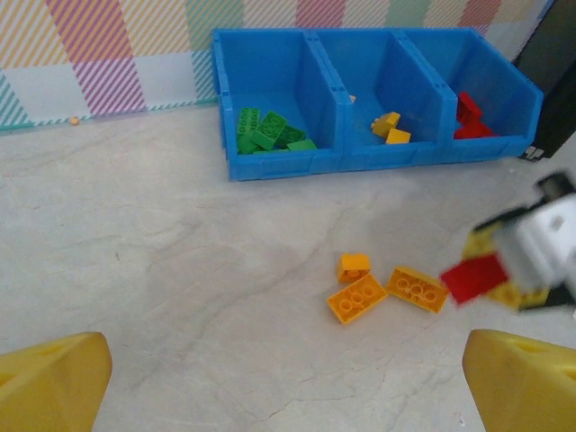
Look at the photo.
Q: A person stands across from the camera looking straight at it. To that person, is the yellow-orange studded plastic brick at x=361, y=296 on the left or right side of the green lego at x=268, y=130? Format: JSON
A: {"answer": "left"}
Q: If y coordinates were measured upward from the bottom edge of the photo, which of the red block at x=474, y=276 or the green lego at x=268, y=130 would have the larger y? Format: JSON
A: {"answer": "the green lego"}
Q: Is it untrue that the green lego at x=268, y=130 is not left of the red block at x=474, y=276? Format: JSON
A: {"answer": "yes"}
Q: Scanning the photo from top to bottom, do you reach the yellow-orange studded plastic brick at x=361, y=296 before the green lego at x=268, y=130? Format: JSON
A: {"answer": "no"}
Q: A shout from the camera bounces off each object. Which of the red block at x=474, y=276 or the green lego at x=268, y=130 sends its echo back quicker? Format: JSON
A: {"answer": "the red block"}
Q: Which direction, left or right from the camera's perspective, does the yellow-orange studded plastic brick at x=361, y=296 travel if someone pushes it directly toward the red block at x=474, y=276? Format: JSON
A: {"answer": "right"}
